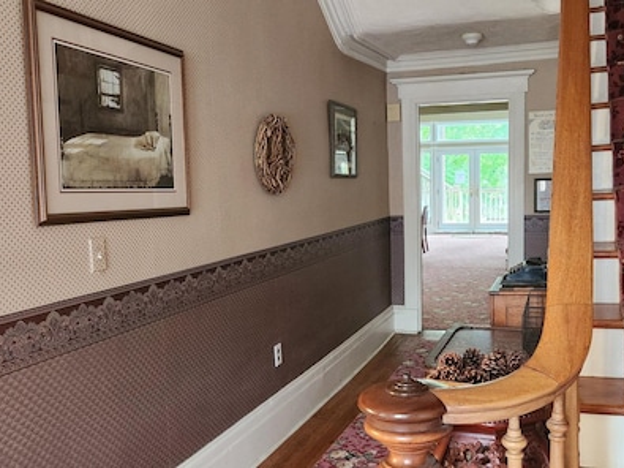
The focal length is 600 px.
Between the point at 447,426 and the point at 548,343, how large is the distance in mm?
336

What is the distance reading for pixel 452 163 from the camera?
12.8m

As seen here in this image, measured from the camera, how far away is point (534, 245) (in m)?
4.41

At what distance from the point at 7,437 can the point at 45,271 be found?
44 centimetres

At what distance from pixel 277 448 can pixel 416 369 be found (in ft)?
4.38

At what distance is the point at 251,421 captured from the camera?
2773mm

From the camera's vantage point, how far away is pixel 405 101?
4.71 metres

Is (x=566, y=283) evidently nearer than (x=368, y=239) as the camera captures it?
Yes

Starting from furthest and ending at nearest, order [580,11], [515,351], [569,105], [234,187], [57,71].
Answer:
[234,187], [515,351], [57,71], [580,11], [569,105]

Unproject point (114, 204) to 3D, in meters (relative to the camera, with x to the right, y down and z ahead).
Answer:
(-0.62, -0.09, 1.96)

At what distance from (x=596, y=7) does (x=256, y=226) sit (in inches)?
78.7

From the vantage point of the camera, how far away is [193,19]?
7.79 feet

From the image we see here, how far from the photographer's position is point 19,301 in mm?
1680

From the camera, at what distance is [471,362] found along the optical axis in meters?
1.88

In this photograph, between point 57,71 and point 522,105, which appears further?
point 522,105

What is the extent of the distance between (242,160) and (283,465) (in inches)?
55.1

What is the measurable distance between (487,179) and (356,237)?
915cm

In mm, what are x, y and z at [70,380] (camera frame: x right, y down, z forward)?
(-701, 428, 1835)

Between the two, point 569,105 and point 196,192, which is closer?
point 569,105

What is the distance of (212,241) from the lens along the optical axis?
8.19 feet

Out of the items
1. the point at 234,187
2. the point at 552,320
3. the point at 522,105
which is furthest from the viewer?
the point at 522,105

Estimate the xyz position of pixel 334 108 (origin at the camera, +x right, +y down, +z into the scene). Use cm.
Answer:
(14, -78, 370)

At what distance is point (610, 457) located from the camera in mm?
1404
